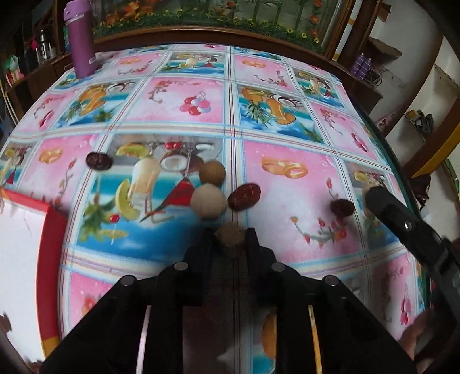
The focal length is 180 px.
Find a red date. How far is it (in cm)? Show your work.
Location: (244, 196)
Edge pixels: (239, 186), (250, 208)
Size in pixels = √((250 - 239)² + (208 - 186)²) = 25 px
True size ≈ 1.9 cm
Depth = focal length · true size / size in pixels = 180 · 1.9 / 25 = 13.7 cm
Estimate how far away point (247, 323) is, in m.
0.098
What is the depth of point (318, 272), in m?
0.125
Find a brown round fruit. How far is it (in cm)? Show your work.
Location: (212, 172)
Edge pixels: (200, 170), (225, 175)
Size in pixels = √((225 - 200)² + (175 - 170)²) = 25 px
True size ≈ 2.1 cm
Depth = focal length · true size / size in pixels = 180 · 2.1 / 25 = 15.1 cm
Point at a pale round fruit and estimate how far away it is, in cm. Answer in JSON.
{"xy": [208, 202], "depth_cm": 12.3}
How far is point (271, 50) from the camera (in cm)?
84.9
